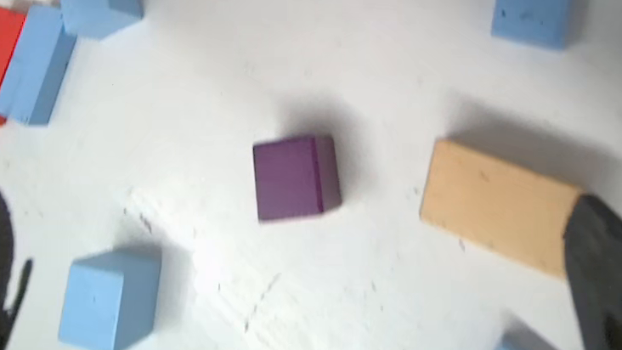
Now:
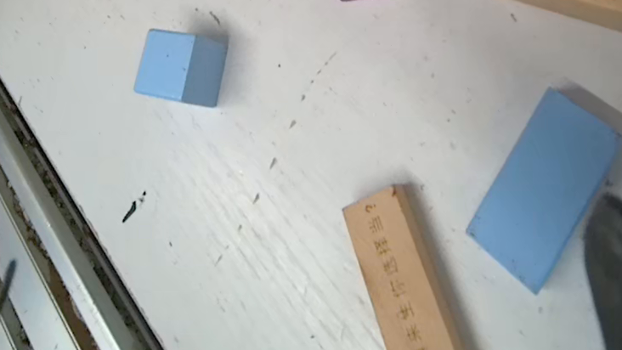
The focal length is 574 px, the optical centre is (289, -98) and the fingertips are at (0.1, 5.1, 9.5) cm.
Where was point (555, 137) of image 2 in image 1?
out of view
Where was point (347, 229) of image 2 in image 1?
out of view
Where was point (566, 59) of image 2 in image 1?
[517, 298]
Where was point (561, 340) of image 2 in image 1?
out of view
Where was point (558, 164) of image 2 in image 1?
out of view
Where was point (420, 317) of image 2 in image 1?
out of view
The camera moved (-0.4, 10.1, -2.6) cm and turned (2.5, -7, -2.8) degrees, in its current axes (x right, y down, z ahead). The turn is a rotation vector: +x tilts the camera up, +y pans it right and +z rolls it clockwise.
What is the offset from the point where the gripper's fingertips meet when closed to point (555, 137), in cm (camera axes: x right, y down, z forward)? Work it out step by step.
In image 1: out of view, so can't triangulate
Depth by eye ≈ 21.3 cm
Right of the camera ≈ 9.9 cm
Down from the camera ≈ 8.1 cm
Offset = (right, down, depth) - fingertips = (9.9, 8.1, 21.3) - (0.1, 5.1, 9.5) = (9.8, 3.0, 11.8) cm
Between the fingers? no
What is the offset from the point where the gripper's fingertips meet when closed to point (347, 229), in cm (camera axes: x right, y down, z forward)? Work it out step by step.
In image 1: out of view, so can't triangulate
Depth by eye ≈ 23.2 cm
Right of the camera ≈ 2.3 cm
Down from the camera ≈ 12.4 cm
Offset = (right, down, depth) - fingertips = (2.3, 12.4, 23.2) - (0.1, 5.1, 9.5) = (2.2, 7.3, 13.7) cm
Between the fingers? no
